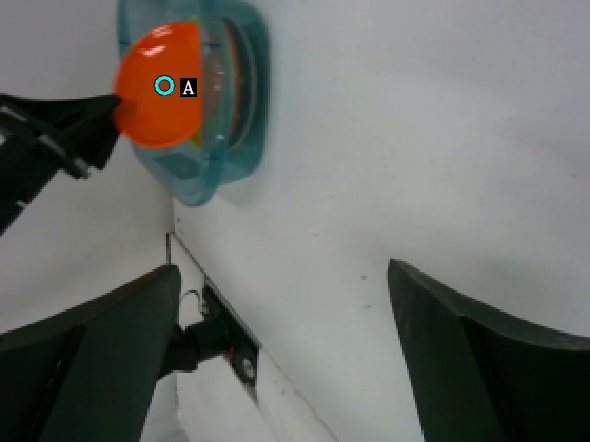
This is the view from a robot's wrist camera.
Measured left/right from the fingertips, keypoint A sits 14 centimeters to the left.
